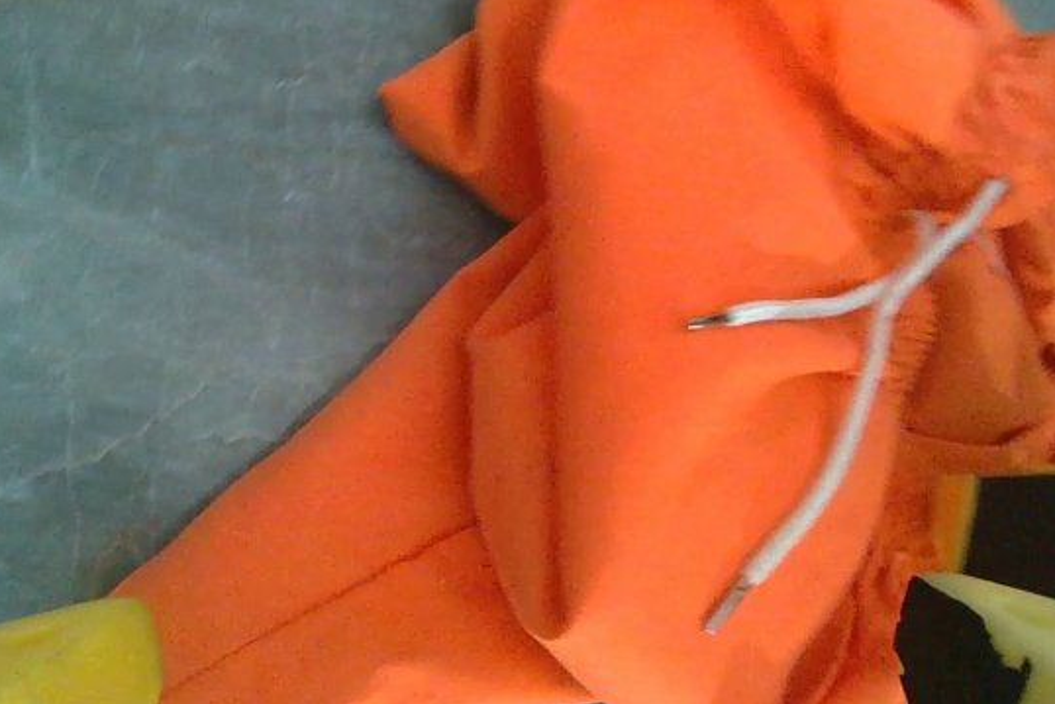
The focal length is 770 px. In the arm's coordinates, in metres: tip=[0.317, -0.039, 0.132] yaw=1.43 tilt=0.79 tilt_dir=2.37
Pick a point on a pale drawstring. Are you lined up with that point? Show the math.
Pale drawstring: pixel (867, 381)
Going straight down, the gripper lands at: (308, 540)
Offset right in the image ≈ 0.146 m
Offset up in the image ≈ 0.039 m
Image right, in the arm's axes = (cos(yaw), sin(yaw)) = (cos(1.43), sin(1.43)) = (0.140, 0.990)
Image up, in the arm's axes = (-sin(yaw), cos(yaw)) = (-0.990, 0.140)
Move = offset right × image right + offset up × image up = 0.146 × (0.140, 0.990) + 0.039 × (-0.990, 0.140) = (-0.018, 0.150) m
New position = tip + move = (0.317, -0.039) + (-0.018, 0.150) = (0.299, 0.111) m
Distance to move = √((-0.018)² + 0.150²) = 0.151 m
Lined up (within 0.02 m)? 0.151 ≥ 0.02, so no
